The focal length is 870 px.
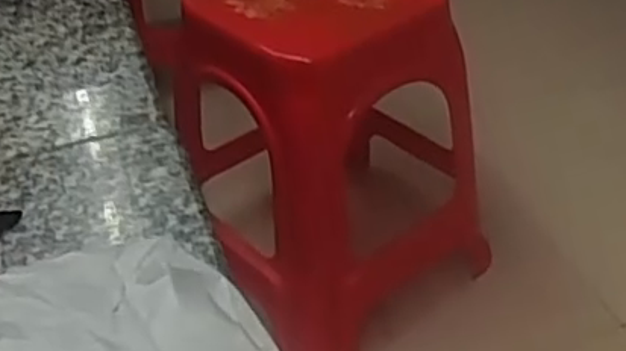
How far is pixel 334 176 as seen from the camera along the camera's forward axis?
1251 millimetres

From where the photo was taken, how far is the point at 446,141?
4.664 feet

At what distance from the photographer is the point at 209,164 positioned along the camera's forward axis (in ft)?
5.215

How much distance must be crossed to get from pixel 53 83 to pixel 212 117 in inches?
33.35

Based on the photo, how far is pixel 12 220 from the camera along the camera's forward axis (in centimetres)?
43.1

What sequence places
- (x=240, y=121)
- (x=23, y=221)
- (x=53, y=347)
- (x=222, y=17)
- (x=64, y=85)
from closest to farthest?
(x=53, y=347) < (x=23, y=221) < (x=64, y=85) < (x=222, y=17) < (x=240, y=121)

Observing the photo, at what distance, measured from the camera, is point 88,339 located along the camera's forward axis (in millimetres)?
360

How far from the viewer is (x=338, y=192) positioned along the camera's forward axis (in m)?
1.270

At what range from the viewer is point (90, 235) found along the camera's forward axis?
417 millimetres

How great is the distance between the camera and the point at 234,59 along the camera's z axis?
43.46 inches

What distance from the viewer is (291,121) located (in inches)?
45.32

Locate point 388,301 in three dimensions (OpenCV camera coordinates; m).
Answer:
(0.117, 0.195, 1.351)

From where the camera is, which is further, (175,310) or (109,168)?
(109,168)

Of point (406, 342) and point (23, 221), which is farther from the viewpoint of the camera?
point (406, 342)

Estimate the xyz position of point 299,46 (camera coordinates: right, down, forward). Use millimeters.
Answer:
(-17, -160, 1068)

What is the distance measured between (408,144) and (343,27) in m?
0.430

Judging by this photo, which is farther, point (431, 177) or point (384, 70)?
point (431, 177)

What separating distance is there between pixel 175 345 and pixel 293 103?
791mm

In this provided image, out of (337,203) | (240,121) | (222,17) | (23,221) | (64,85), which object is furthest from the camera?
(240,121)

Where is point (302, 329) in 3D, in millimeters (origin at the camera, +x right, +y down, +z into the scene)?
(-15, 224, 1278)

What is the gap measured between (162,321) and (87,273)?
0.149 feet

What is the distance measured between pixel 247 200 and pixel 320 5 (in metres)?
0.535

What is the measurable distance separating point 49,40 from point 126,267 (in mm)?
258
